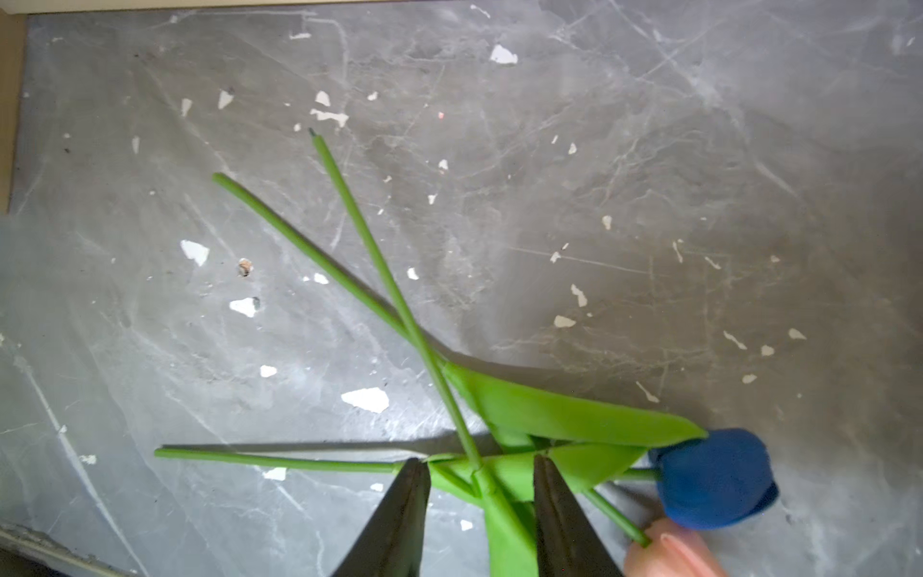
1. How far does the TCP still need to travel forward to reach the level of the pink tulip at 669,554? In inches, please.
0.5 inches ahead.
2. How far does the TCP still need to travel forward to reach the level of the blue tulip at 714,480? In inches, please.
0.6 inches ahead.
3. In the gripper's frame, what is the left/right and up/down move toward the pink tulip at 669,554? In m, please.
Move the gripper 0.081 meters to the right and 0.063 meters down.
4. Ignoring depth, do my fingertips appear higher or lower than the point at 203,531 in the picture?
In the picture, the fingertips appear higher than the point at 203,531.
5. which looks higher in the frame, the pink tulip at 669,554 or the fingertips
In the frame, the fingertips appear higher than the pink tulip at 669,554.
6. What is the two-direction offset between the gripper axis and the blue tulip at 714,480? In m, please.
To line the gripper up with the blue tulip at 714,480 in its own frame, it should move 0.088 meters to the right and 0.023 meters down.
